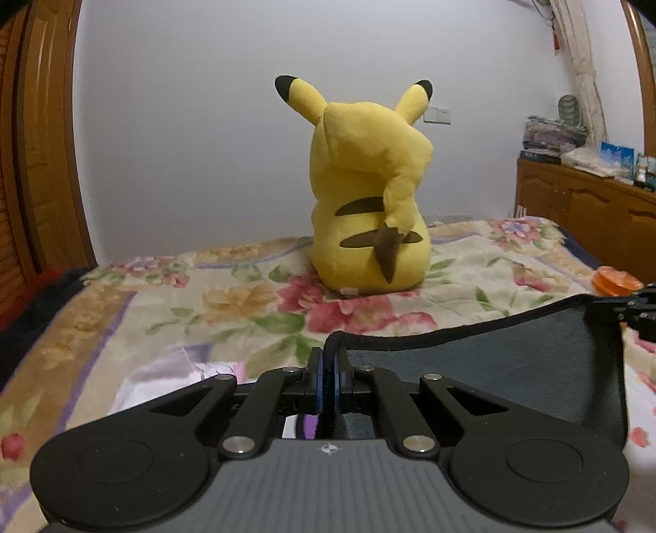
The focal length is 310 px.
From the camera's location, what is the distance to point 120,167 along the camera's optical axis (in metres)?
1.238

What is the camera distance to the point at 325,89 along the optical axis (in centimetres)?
127.6

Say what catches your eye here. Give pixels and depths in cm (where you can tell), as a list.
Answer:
- tissue box [172,369]: 24.3 cm
- floral bedspread [205,304]: 55.8 cm
- towel [492,377]
- yellow Pikachu plush [369,205]: 52.1 cm

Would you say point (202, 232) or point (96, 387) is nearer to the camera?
point (96, 387)

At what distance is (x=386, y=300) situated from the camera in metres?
0.533

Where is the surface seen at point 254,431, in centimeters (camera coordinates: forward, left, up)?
(6.4, 1.8, -3.4)

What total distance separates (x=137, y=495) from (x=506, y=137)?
6.705 ft

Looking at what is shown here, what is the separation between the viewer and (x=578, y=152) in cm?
110.6

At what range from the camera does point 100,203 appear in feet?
4.232

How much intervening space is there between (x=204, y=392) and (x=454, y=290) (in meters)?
0.552

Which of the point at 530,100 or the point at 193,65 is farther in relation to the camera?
the point at 530,100

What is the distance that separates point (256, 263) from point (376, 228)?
0.329 metres

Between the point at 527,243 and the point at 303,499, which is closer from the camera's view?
the point at 303,499

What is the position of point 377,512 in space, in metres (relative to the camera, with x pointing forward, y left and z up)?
(0.040, -0.008, -0.038)

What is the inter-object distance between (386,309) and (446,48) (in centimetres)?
161.5

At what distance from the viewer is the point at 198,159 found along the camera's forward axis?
131.7 cm

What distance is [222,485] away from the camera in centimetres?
4.5

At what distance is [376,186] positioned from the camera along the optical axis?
0.503 meters
